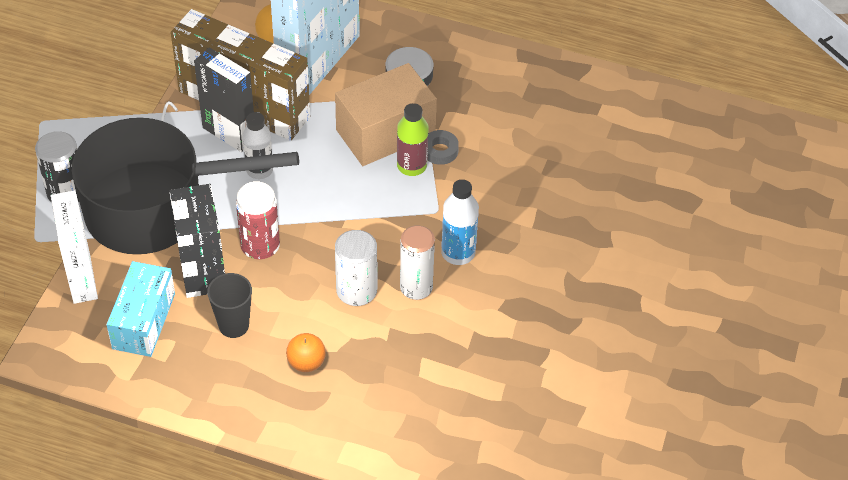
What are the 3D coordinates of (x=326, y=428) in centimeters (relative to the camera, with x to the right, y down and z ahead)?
(-14.8, 28.7, 253.2)

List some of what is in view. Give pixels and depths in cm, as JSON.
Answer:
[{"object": "box", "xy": [380, 111], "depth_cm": 279.7}]

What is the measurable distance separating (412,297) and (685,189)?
52.2 cm

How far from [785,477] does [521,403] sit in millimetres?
411

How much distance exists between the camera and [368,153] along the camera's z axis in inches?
111.40

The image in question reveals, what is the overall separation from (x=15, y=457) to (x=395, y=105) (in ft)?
3.694

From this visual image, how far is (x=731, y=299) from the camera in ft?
8.845

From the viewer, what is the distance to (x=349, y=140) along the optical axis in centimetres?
285.4

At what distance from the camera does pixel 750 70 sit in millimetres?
3995

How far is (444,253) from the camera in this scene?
8.934 ft

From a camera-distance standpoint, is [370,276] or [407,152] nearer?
[370,276]

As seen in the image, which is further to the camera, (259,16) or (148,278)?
(259,16)

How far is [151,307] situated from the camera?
2.577 m

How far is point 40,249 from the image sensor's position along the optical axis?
362.4cm

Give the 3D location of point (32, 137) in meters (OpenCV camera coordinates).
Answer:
(-0.898, -0.235, 3.819)

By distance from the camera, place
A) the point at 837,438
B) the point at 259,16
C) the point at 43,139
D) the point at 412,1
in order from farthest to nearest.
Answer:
the point at 412,1 > the point at 259,16 > the point at 43,139 > the point at 837,438

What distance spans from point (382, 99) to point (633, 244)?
19.16 inches

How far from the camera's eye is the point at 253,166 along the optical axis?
2681 mm
